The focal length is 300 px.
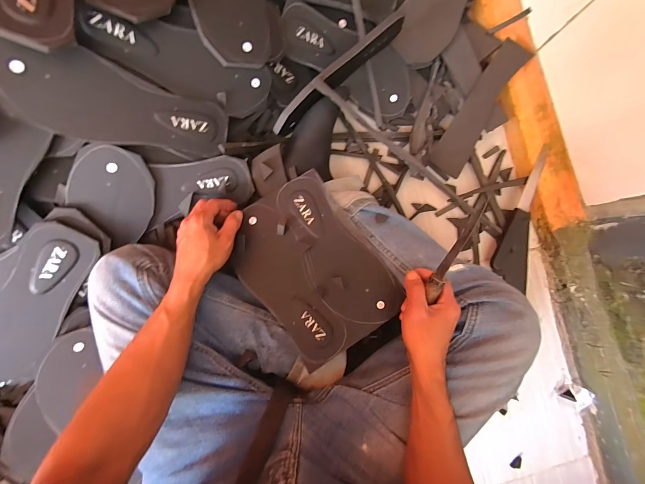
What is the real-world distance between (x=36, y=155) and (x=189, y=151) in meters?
0.17

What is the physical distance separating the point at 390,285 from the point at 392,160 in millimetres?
257

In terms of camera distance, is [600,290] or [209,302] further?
[600,290]

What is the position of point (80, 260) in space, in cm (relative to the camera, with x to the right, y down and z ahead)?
(-33.0, 2.5, 40.3)

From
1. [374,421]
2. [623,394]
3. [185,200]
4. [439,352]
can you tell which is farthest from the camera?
[623,394]

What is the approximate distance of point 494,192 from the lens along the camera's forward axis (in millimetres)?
559

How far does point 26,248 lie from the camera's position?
380 mm

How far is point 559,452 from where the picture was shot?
546mm

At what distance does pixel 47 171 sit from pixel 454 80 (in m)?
0.66

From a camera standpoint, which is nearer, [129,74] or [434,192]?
[129,74]

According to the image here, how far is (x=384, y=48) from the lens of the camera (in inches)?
19.56

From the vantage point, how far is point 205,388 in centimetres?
38.2

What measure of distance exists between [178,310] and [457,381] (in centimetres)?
35.7

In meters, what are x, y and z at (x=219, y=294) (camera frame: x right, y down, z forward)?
(-0.148, 0.075, 0.425)

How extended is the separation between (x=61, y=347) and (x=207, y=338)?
20.9 centimetres

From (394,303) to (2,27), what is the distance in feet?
1.70

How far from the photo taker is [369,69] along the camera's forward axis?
50.2cm

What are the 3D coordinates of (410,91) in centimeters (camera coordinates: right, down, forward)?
(15.8, -27.2, 53.5)

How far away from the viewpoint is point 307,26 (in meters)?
0.46

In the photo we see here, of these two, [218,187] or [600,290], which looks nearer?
[218,187]

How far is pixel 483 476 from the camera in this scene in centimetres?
53.8

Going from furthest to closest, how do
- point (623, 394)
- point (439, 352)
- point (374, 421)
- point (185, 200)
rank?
point (623, 394) → point (185, 200) → point (374, 421) → point (439, 352)

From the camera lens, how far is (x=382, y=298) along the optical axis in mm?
428
